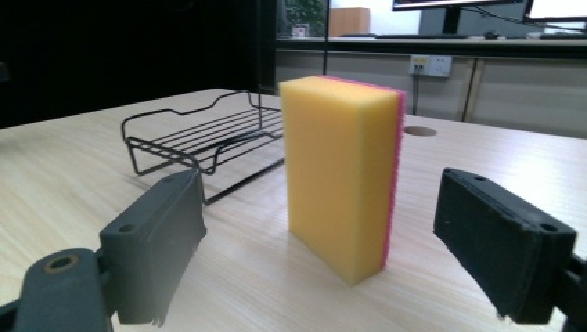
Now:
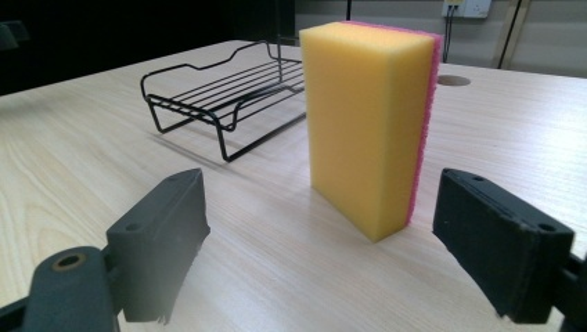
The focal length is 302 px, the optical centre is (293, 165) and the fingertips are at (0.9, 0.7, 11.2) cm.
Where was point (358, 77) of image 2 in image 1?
[332, 125]
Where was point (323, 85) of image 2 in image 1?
[301, 131]
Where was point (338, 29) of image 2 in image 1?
[315, 83]
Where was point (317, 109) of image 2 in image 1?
[295, 154]
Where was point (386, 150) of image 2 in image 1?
[360, 193]
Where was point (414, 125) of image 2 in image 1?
[385, 170]
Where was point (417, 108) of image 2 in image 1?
[387, 154]
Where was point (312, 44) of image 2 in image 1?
[291, 95]
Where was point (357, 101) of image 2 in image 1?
[332, 147]
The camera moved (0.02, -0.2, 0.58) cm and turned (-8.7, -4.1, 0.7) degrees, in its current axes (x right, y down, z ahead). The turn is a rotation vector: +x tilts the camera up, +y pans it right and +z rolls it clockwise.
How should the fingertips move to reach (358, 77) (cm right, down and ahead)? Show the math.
Same point in image 1: (332, 125)
Lens distortion: small
Corrected for the turn = (332, 125) rotated by (8.7, 4.1, -0.7) degrees = (355, 76)
Shift in x = 355 − 358 = -3 px, too small to triangulate
Estimated depth ≈ 13.8 cm
Right of the camera = (x − centre x) × depth / focal length = (358 − 293) × 13.8 / 302 = 3.0 cm
Down from the camera = (y − centre y) × depth / focal length = (77 − 165) × 13.8 / 302 = -4.0 cm
From the fingertips = (right, down, depth) − fingertips = (3.0, -4.0, 13.8) − (0.9, 0.7, 11.2) = (2.1, -4.7, 2.6) cm
If I closed now, would that point be between the fingertips? no
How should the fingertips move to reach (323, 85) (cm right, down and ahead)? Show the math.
Same point in image 1: (301, 131)
Lens distortion: small
Corrected for the turn = (301, 131) rotated by (8.7, 4.1, -0.7) degrees = (323, 83)
Shift in y = 83 − 85 = -2 px, too small to triangulate
Estimated depth ≈ 16.5 cm
Right of the camera = (x − centre x) × depth / focal length = (323 − 293) × 16.5 / 302 = 1.6 cm
Down from the camera = (y − centre y) × depth / focal length = (85 − 165) × 16.5 / 302 = -4.4 cm
From the fingertips = (right, down, depth) − fingertips = (1.6, -4.4, 16.5) − (0.9, 0.7, 11.2) = (0.7, -5.1, 5.3) cm
If I closed now, would that point be between the fingertips? no
